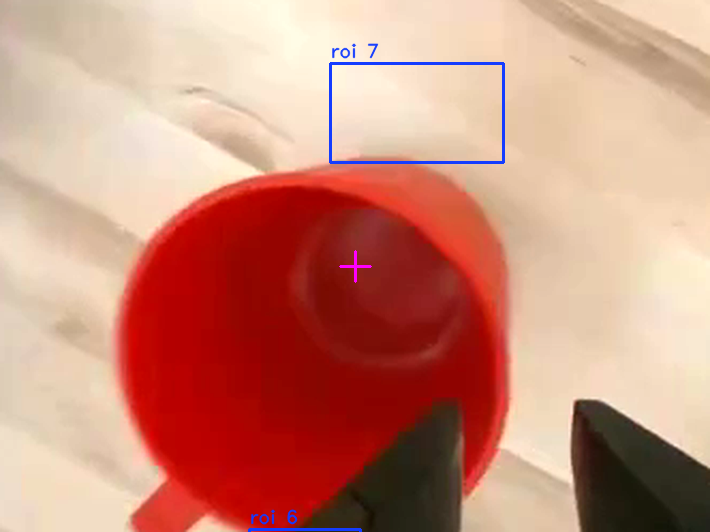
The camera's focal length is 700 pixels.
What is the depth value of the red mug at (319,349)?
9.3 inches.
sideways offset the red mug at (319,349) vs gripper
2.3 inches left.
